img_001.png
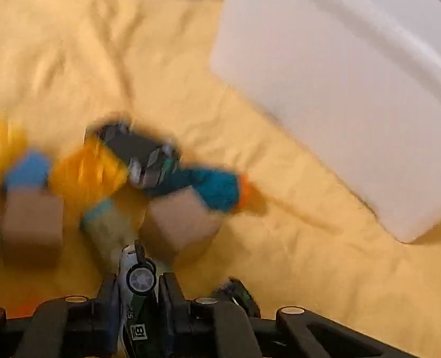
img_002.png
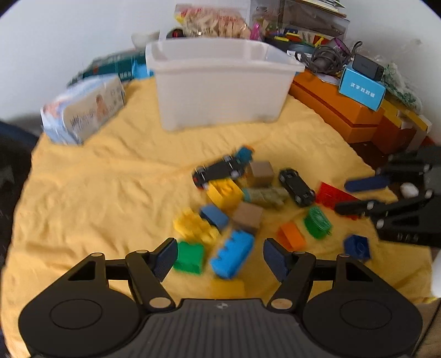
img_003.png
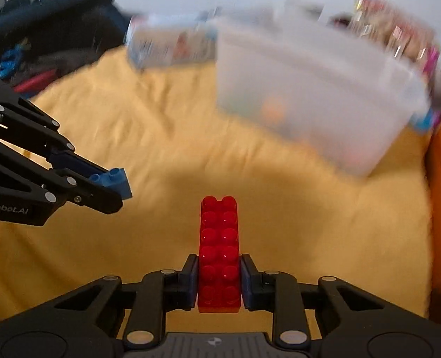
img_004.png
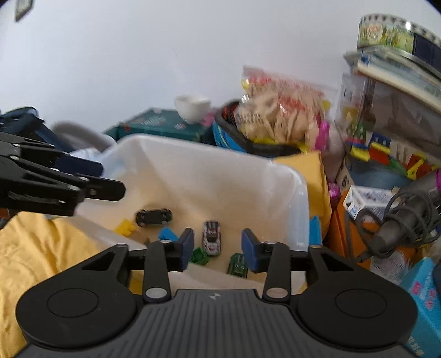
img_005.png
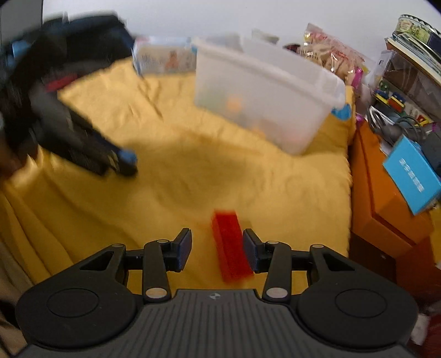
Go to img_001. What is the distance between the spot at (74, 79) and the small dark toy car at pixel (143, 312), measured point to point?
21.0 cm

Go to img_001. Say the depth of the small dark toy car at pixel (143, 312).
13.2 cm

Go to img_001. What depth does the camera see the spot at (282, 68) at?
30.1 cm

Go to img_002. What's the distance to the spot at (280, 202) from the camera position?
25.1 cm

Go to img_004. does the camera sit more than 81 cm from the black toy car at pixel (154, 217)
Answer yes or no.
no

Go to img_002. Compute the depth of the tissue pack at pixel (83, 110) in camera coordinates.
28.4 cm

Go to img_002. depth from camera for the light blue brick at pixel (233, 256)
19.2 cm

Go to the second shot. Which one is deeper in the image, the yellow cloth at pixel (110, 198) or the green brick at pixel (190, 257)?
the yellow cloth

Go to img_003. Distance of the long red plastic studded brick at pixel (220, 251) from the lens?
12.6 cm

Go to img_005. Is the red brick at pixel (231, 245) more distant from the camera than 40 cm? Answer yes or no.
no

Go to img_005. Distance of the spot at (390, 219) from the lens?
22.4 cm

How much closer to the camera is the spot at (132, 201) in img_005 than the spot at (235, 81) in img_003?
10.8 cm

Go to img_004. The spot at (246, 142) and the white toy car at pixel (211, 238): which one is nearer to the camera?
the white toy car at pixel (211, 238)

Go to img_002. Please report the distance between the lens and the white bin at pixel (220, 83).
29.5 cm

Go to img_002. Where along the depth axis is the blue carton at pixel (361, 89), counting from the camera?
31.1 cm

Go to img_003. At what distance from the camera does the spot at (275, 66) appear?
27.8 cm

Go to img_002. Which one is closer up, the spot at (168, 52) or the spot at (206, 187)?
the spot at (206, 187)

